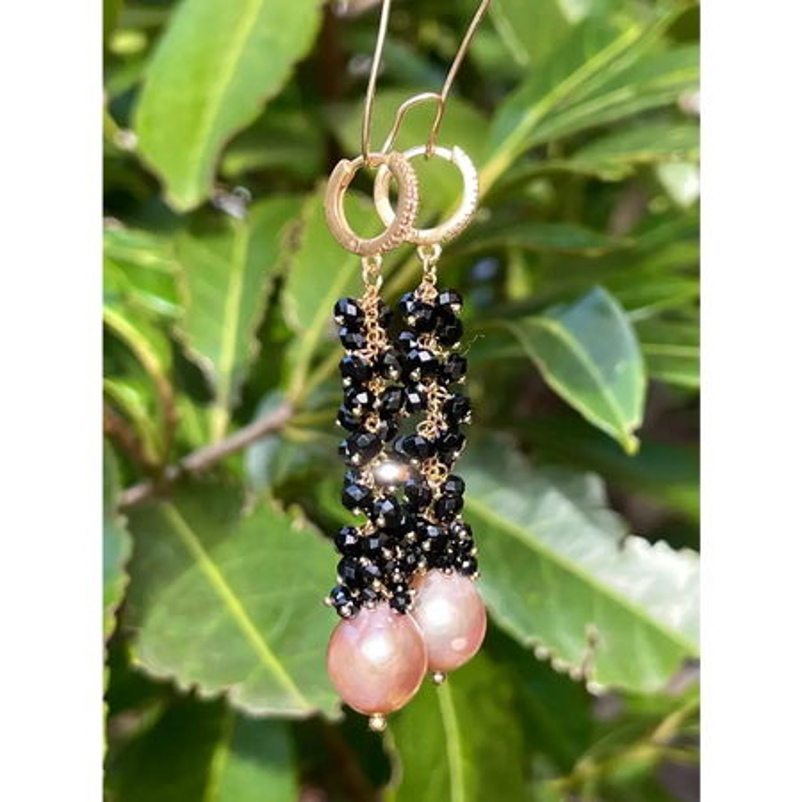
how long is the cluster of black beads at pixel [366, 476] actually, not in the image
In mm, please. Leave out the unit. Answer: 36
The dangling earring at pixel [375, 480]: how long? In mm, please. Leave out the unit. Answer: 67
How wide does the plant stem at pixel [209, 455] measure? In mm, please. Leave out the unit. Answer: 3
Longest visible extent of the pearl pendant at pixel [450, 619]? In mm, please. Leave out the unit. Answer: 12
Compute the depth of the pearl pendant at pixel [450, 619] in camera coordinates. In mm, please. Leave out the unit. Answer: 153
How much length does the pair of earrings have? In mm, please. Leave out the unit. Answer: 68
